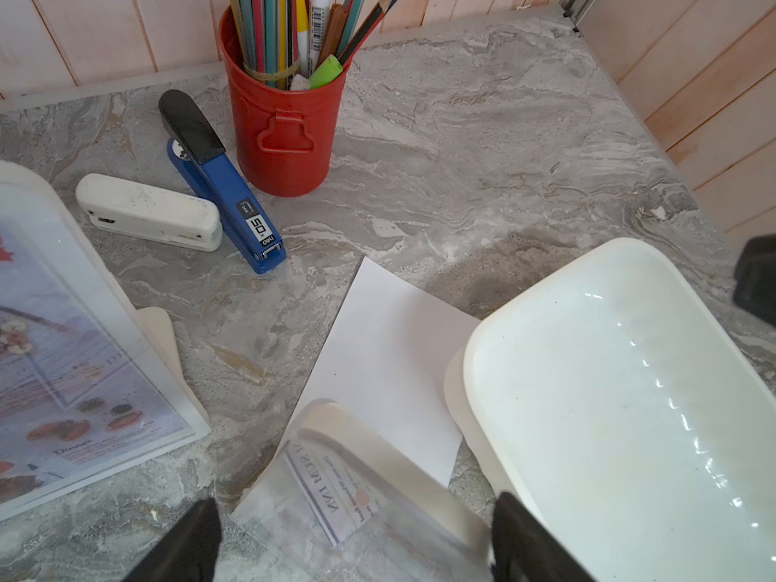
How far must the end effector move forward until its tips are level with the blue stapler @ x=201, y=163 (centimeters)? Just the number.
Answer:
24.0
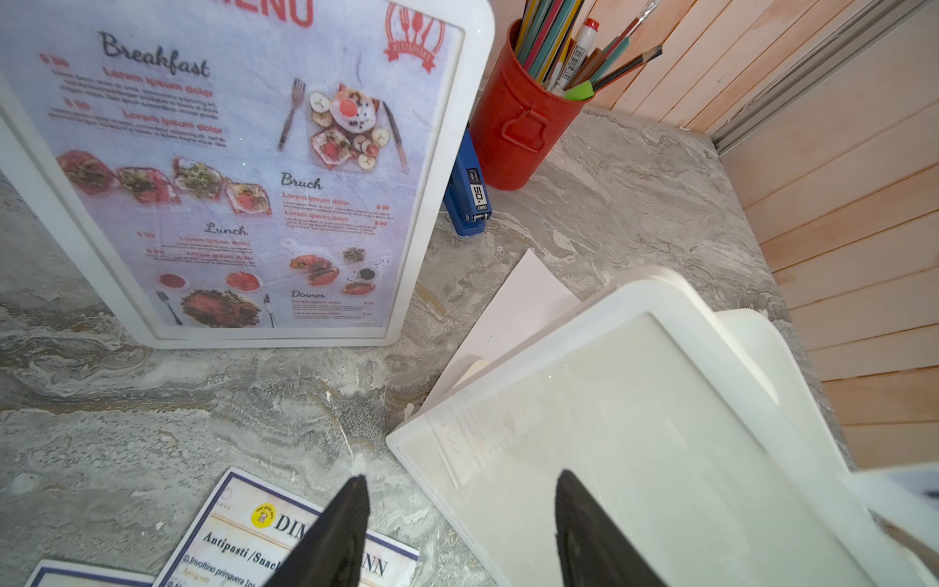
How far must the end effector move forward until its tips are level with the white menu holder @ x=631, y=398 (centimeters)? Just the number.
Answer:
2.8
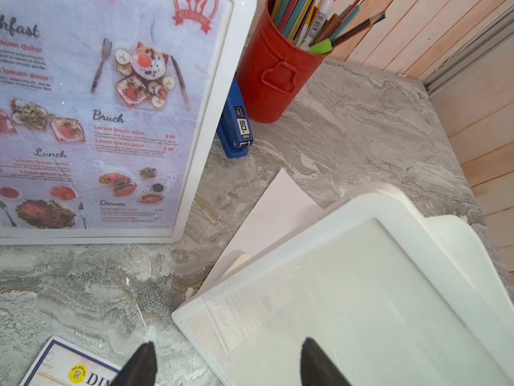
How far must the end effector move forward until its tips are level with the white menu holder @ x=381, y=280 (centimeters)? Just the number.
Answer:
2.4
